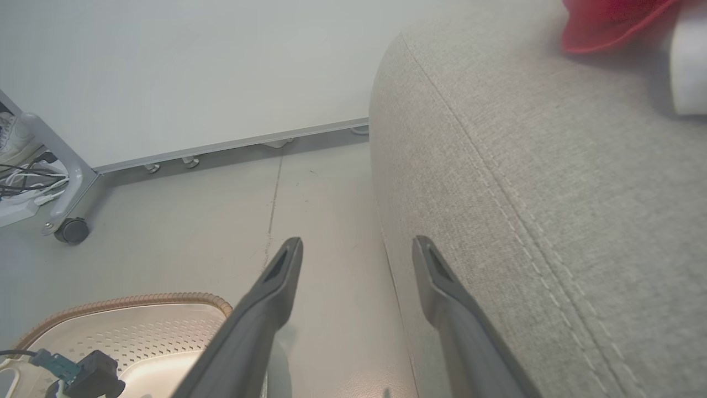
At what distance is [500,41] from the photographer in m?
0.187

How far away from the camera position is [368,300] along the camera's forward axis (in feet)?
1.520

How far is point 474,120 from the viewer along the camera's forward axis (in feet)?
0.513

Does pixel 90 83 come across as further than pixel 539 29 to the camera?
Yes

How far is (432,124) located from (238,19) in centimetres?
51.5

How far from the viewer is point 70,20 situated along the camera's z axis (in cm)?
45.0

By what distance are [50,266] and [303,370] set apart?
0.666 metres

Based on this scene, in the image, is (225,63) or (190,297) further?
(225,63)

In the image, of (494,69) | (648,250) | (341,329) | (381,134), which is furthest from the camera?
(341,329)

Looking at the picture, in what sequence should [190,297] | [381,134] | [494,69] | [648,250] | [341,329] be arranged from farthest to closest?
[341,329] > [190,297] > [381,134] > [494,69] > [648,250]

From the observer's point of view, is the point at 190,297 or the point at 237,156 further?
the point at 237,156

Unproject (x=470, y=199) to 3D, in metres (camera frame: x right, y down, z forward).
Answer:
(0.060, -0.011, 0.140)

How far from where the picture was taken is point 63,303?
525 mm

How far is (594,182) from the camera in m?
0.104

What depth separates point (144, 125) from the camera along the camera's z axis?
62.1cm

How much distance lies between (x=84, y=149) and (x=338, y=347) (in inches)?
30.65

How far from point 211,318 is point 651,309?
38.7 centimetres

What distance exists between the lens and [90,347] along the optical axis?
358 millimetres

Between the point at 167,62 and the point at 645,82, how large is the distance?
0.705m

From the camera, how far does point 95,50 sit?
49.2 centimetres

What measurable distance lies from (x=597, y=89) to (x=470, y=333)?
5.62 inches

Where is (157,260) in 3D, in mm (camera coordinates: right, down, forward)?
(-421, 82, 571)

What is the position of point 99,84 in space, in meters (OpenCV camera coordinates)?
(-0.533, -0.287, 0.540)
